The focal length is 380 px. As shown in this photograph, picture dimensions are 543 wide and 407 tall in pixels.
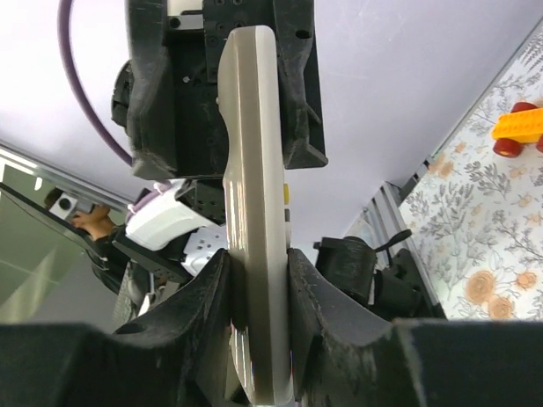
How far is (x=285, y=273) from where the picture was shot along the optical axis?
4.90 inches

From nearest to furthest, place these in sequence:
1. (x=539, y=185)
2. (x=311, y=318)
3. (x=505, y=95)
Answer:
(x=311, y=318) → (x=539, y=185) → (x=505, y=95)

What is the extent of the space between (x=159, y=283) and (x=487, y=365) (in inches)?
29.41

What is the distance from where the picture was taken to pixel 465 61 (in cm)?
64.5

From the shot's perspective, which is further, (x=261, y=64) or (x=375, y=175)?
(x=375, y=175)

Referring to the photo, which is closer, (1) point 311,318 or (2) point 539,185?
(1) point 311,318

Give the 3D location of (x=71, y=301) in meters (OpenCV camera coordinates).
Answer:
(-1.233, 0.608, 2.294)

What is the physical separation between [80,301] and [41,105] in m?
1.93

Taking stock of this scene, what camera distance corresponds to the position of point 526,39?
0.58 m

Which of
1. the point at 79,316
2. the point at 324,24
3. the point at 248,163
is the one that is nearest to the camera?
the point at 248,163

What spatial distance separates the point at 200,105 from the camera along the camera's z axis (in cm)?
21.1

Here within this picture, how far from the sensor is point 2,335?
3.3cm

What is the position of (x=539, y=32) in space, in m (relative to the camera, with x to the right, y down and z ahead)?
(0.363, -0.233, 0.525)

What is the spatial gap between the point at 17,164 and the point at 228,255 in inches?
32.06

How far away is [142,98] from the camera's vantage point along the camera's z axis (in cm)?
14.3

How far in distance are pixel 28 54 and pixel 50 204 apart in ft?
0.97

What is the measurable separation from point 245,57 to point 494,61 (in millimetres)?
665

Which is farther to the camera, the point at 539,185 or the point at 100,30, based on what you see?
the point at 100,30

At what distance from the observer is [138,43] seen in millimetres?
184

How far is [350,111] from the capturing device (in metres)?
0.70

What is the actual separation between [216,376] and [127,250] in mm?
469

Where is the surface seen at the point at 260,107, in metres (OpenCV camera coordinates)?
(-0.004, -0.031, 0.125)

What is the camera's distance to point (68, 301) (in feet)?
7.51
